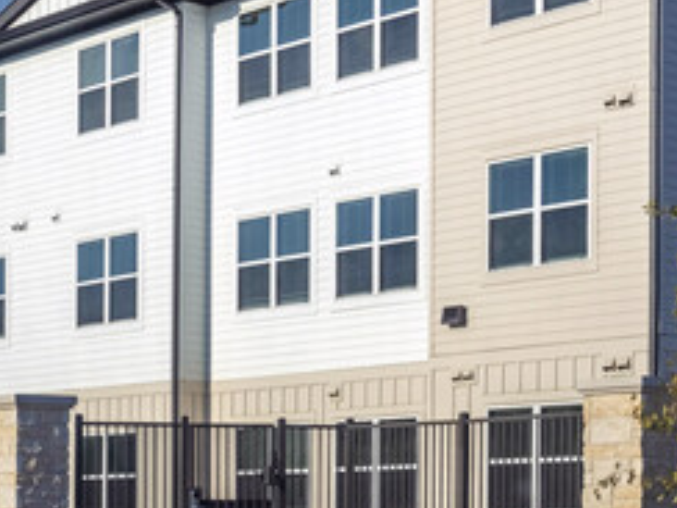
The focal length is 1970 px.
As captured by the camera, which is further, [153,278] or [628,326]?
[153,278]

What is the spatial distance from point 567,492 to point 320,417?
19.0 feet

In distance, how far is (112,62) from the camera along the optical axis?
32.2 m

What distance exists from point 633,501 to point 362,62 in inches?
432

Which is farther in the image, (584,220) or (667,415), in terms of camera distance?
(584,220)

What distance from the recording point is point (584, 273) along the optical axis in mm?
24690

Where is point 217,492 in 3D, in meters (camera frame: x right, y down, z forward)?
(-1.79, 3.54, 29.34)

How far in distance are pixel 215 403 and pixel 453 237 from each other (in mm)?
5732

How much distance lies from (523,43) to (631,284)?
3.68m

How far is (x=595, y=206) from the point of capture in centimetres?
2459

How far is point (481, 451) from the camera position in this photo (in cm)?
2576

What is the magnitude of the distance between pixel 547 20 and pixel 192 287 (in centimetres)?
794

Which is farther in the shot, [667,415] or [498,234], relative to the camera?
[498,234]

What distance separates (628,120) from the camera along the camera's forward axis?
79.7 feet

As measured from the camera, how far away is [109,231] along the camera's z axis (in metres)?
31.8

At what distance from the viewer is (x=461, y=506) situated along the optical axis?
21050 millimetres

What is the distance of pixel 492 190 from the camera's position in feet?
85.5

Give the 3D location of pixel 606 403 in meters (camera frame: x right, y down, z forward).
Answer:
(2.58, 1.44, 19.24)

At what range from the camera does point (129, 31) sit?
104ft

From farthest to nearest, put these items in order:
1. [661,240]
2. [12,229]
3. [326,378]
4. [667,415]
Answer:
[12,229] > [326,378] > [661,240] > [667,415]

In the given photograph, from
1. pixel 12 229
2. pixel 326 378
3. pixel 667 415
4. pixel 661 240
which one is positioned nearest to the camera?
pixel 667 415

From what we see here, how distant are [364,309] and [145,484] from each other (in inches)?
237

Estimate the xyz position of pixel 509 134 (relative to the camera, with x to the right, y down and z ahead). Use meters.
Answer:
(2.22, -1.56, 25.79)
